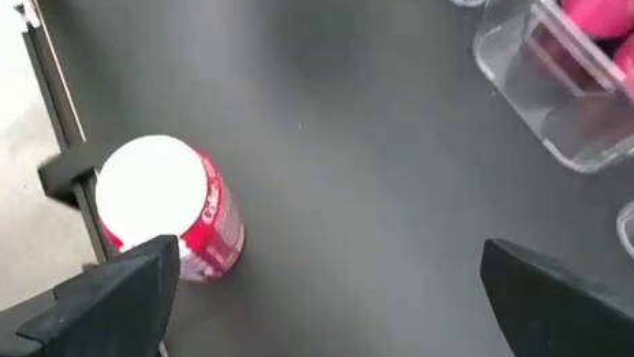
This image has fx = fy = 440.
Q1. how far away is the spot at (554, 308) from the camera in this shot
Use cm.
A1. 8.4 centimetres or so.

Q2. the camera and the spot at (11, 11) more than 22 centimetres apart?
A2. Yes

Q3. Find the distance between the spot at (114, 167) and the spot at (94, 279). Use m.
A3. They're about 0.153 metres apart.

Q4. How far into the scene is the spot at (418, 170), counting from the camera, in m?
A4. Close to 0.350 metres.

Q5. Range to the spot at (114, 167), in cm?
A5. Close to 21.4 centimetres.

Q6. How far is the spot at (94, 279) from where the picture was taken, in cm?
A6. About 7.6 centimetres.

